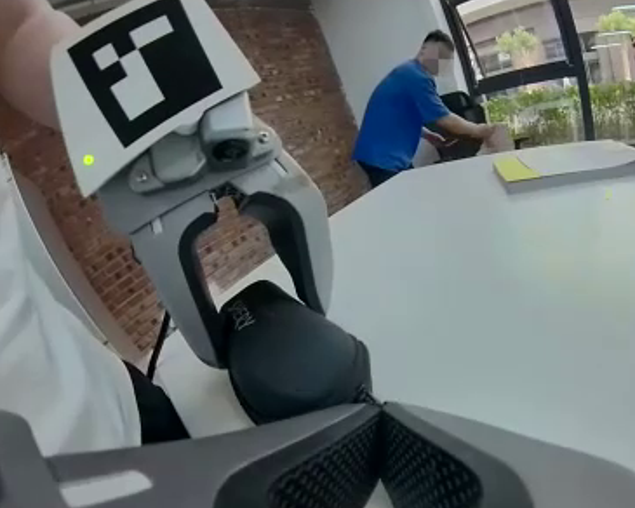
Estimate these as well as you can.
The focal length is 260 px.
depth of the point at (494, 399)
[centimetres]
About 10.3 centimetres
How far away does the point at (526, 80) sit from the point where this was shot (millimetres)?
About 1418 millimetres
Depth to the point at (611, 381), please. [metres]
About 0.068 metres
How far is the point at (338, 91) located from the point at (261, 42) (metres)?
About 0.835 metres
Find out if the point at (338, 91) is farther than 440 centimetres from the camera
No
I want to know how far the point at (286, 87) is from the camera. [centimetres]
About 210.6 centimetres
